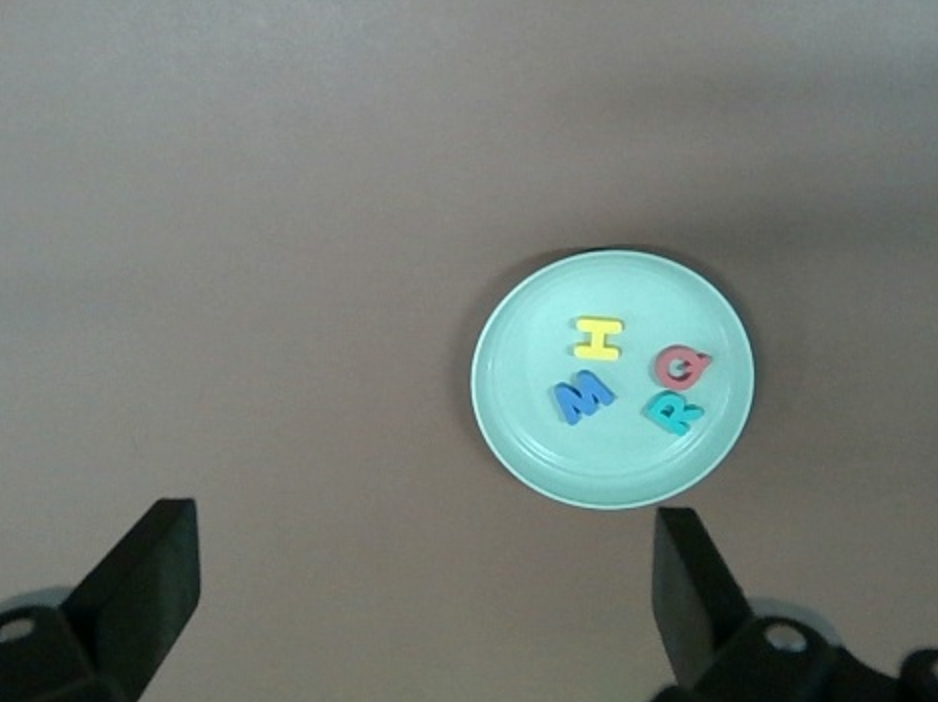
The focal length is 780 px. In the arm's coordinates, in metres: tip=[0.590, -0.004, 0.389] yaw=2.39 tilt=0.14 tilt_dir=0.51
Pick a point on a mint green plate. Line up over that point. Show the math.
Mint green plate: at (611, 463)
Where the gripper would land: (485, 218)
Error right in the picture ≈ 0.093 m
Error up in the picture ≈ -0.189 m
Picture right, in the arm's axes = (cos(yaw), sin(yaw)) = (cos(2.39), sin(2.39)) = (-0.731, 0.683)
Picture up, in the arm's axes = (-sin(yaw), cos(yaw)) = (-0.683, -0.731)
Move = error right × picture right + error up × picture up = 0.093 × (-0.731, 0.683) + (-0.189) × (-0.683, -0.731) = (0.061, 0.202) m
Goal = tip + move = (0.590, -0.004) + (0.061, 0.202) = (0.651, 0.198) m
Length of the move = √(0.061² + 0.202²) = 0.211 m
Already lined up (within 0.02 m)? 0.211 ≥ 0.02, so no
